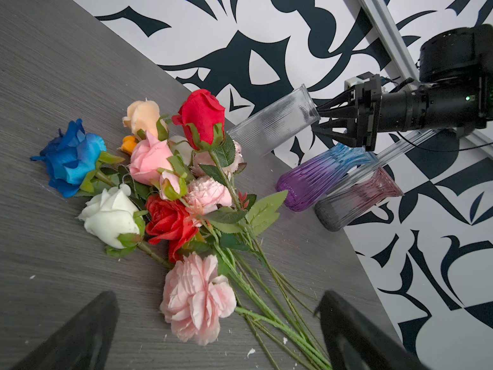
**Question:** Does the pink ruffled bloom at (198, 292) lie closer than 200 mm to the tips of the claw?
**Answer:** yes

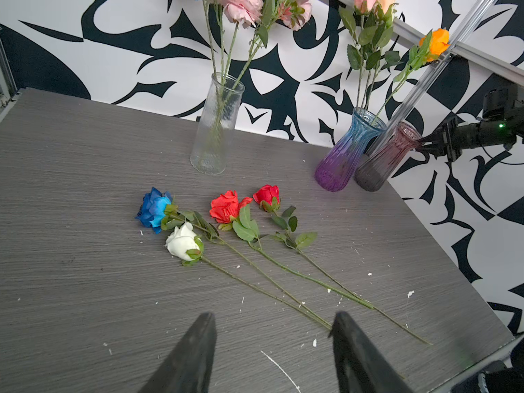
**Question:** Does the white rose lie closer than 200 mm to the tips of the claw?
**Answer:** no

